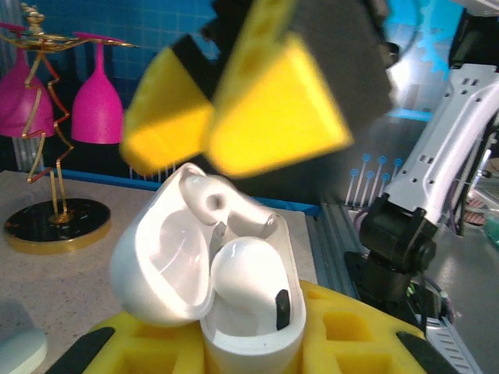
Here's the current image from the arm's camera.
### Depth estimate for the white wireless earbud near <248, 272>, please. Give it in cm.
~5.7 centimeters

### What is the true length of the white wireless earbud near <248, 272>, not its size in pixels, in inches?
~0.7 inches

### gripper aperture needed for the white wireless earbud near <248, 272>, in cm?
~1.3 centimeters

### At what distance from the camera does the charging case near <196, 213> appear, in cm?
~7.8 centimeters

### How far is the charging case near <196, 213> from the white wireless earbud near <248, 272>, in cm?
~2.6 centimeters

